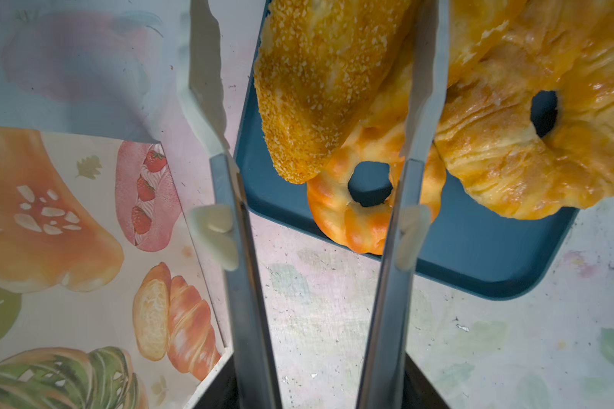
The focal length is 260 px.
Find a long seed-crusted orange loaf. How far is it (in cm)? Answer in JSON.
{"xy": [338, 23], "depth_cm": 10.6}
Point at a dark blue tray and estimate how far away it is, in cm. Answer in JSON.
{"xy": [485, 253], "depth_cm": 21.9}
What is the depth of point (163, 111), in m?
0.242
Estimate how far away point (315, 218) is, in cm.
21.0
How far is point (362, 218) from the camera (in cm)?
20.3
